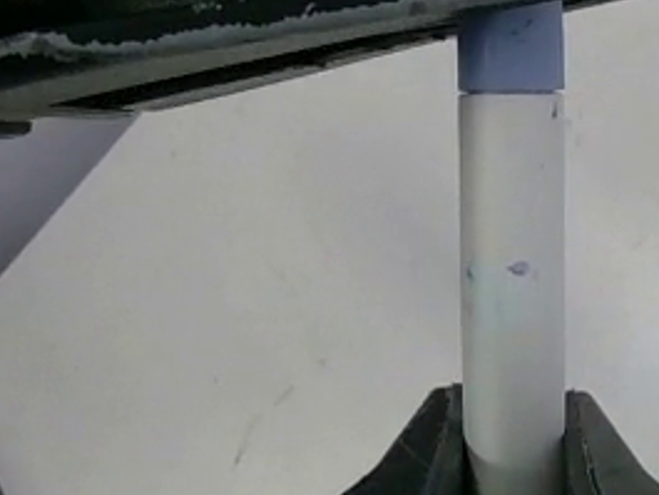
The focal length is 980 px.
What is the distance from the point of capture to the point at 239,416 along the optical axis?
464 mm

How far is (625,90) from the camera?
0.411 metres

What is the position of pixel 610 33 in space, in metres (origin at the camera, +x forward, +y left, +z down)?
(0.432, -0.127, -0.098)

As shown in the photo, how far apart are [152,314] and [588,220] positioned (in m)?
0.250

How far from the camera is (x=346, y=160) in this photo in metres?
0.503

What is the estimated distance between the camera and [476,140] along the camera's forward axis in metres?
0.110

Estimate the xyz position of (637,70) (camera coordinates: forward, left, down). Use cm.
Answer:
(41.1, -13.3, -7.7)

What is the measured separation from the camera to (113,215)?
0.609 m

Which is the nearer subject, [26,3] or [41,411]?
[26,3]

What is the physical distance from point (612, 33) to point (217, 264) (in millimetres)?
233

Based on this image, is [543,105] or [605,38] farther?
[605,38]

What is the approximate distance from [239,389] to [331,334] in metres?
0.054

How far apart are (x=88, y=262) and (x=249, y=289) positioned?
140mm

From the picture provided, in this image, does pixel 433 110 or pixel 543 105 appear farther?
pixel 433 110

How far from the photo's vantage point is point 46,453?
0.541m

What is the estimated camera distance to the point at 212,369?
0.492 metres

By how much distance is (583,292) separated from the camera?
14.85 inches

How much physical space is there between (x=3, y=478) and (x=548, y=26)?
507 millimetres

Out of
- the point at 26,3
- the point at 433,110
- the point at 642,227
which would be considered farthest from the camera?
the point at 433,110

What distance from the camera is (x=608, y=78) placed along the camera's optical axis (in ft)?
1.381

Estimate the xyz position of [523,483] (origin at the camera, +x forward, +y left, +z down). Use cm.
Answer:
(11.2, -2.3, 2.8)

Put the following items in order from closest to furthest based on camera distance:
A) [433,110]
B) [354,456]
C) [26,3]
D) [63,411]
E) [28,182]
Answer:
[26,3] < [354,456] < [433,110] < [63,411] < [28,182]

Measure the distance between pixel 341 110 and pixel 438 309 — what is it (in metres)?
0.149
